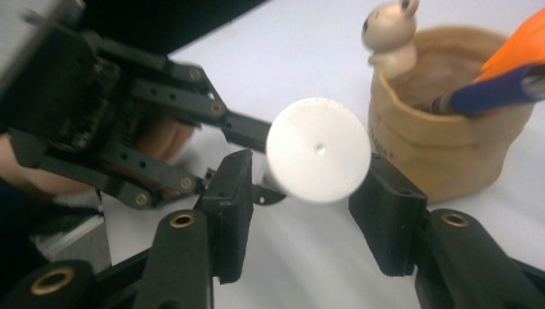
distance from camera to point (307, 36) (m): 0.35
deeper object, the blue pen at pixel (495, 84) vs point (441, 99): point (441, 99)
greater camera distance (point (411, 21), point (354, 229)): point (354, 229)
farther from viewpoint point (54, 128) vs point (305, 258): point (305, 258)
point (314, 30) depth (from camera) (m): 0.36
